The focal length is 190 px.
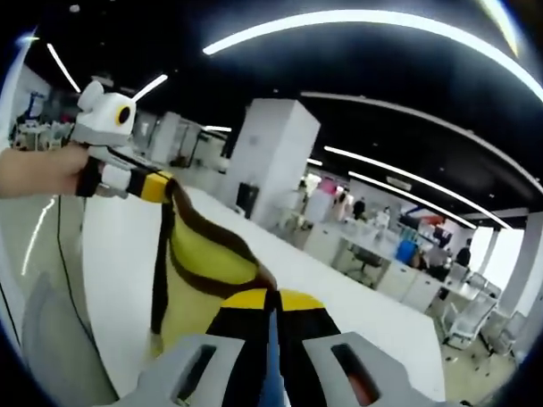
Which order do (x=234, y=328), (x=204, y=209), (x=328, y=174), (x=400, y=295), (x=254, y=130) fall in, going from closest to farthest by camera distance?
(x=234, y=328) < (x=204, y=209) < (x=400, y=295) < (x=254, y=130) < (x=328, y=174)

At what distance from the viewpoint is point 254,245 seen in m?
1.101

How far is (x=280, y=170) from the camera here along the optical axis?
323.4cm

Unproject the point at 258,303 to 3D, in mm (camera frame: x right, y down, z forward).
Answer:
(-7, 52, 89)

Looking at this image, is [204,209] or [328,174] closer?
[204,209]

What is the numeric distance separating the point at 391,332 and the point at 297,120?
130.15 inches

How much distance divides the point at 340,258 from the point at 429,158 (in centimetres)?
288.4

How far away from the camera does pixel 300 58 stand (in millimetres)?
2067

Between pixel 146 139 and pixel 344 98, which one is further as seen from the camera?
pixel 146 139

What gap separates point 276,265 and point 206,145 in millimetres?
6140

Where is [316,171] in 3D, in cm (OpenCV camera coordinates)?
(173.0, -122.3, 709.9)

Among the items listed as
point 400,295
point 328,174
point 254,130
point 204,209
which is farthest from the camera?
point 328,174

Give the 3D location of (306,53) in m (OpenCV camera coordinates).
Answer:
(0.462, -2.009, 1.909)

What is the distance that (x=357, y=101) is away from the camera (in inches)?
92.74

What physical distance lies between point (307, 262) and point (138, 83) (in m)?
6.200

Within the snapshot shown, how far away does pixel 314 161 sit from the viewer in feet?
22.439

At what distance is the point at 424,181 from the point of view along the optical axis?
151.71 inches

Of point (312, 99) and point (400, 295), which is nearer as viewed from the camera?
point (400, 295)

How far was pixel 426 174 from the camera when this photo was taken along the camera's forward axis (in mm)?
3684

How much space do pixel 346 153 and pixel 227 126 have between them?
12.472 ft

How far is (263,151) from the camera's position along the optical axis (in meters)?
3.176

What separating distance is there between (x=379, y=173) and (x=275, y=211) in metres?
4.577

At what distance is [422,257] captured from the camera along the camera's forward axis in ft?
5.811
